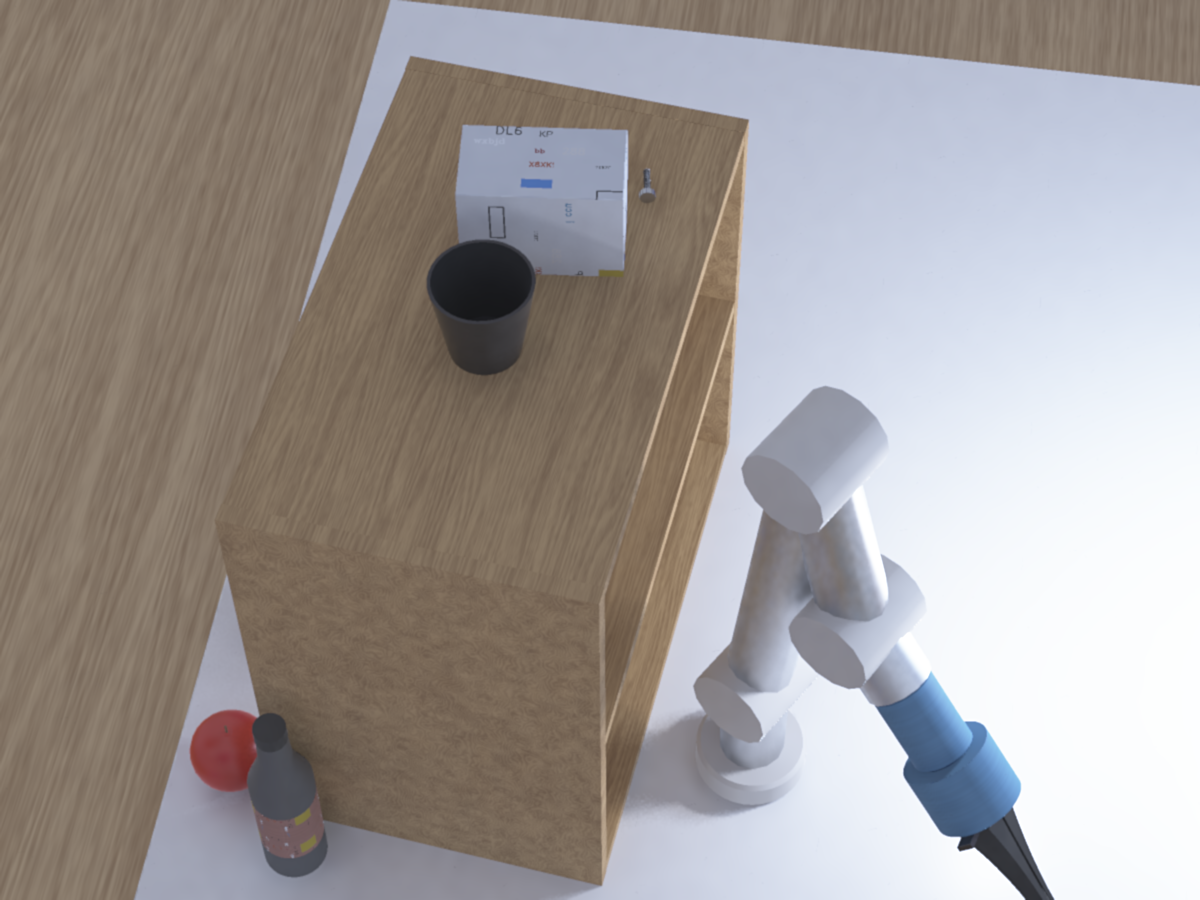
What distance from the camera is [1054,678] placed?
2.514 metres

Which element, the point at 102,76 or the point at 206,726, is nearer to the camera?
the point at 206,726

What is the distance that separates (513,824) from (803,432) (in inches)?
21.59

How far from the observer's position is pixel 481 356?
6.846 ft

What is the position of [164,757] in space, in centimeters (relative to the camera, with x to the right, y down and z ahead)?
(-58.2, 41.1, 341.3)

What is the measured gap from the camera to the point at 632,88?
298.0cm

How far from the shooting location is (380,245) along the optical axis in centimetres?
219.8

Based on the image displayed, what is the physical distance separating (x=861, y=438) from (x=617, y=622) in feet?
1.181

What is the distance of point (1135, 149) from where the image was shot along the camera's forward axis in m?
2.920

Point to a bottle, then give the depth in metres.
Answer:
(285, 801), 2.277 metres

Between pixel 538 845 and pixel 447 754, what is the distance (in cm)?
15.8

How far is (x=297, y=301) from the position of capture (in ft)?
12.691

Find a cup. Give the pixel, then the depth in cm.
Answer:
(482,296), 213.1 cm

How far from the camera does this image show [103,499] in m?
3.658

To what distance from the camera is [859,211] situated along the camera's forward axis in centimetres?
286.8

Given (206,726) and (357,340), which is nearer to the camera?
(357,340)

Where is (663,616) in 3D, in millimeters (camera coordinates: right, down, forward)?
(63, 166, 2539)

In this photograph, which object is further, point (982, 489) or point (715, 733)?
point (982, 489)

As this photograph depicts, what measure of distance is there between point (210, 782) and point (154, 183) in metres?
1.791
